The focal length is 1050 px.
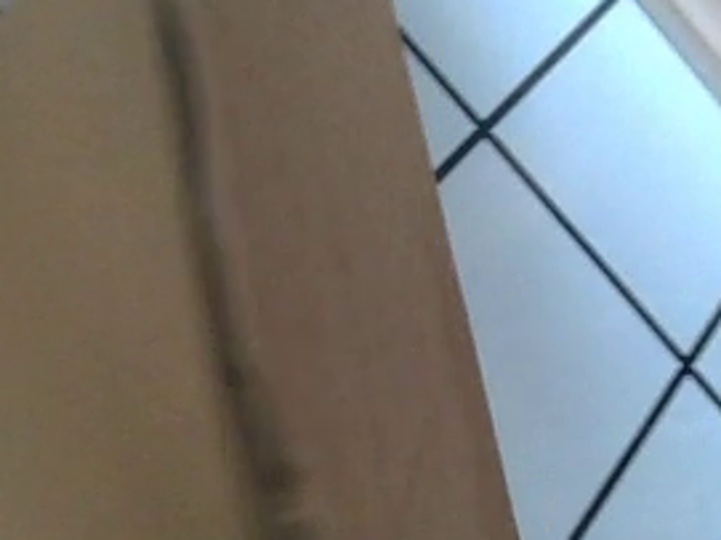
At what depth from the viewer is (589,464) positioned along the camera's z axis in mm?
305

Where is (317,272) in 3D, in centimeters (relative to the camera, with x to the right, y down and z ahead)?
(-0.4, 0.0, 9.4)

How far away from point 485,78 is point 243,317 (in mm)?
262

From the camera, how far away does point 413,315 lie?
9.8 cm

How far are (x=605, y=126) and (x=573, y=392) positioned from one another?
0.097 metres

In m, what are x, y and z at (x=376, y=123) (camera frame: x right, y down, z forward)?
(0.002, -0.014, 0.104)

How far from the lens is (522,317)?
312 millimetres

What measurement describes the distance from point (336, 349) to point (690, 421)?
0.264 m

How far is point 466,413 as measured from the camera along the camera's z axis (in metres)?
0.097

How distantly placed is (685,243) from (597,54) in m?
0.071

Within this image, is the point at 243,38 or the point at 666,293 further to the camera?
the point at 666,293

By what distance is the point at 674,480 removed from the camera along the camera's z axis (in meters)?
0.319

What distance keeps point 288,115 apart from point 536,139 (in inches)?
9.85

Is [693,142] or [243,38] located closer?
[243,38]

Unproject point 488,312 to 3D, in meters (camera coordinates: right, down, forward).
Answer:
(0.037, 0.013, 0.306)

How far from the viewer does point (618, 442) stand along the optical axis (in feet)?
1.027

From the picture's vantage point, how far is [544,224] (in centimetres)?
32.9

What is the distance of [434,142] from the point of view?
318mm

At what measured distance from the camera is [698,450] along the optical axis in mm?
328
